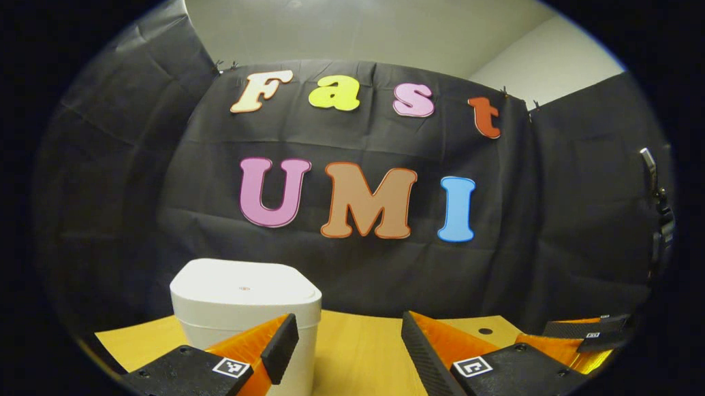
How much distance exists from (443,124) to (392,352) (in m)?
0.94

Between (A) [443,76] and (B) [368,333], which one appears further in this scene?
(A) [443,76]

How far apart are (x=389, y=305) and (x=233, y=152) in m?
0.94

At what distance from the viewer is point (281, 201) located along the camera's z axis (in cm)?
75.8

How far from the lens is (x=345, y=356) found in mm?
402

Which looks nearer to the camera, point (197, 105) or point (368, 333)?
point (368, 333)

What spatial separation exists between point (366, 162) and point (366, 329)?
65.8 centimetres

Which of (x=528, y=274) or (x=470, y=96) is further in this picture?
(x=470, y=96)

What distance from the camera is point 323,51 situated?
164.0cm

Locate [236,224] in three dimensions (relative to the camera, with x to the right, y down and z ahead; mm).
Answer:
(-450, 112, 745)

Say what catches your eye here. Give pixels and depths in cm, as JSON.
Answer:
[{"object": "wooden worktop", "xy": [358, 373], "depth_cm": 32.9}]

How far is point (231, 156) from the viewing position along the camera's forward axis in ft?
2.56

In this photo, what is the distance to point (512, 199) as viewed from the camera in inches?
27.67

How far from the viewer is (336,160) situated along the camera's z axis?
2.569ft

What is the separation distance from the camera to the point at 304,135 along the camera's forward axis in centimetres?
79.8

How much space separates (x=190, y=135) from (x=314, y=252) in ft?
2.81

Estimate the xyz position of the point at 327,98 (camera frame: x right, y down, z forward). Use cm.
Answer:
(-10.5, -49.4, 84.0)

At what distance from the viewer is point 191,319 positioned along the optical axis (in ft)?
0.54
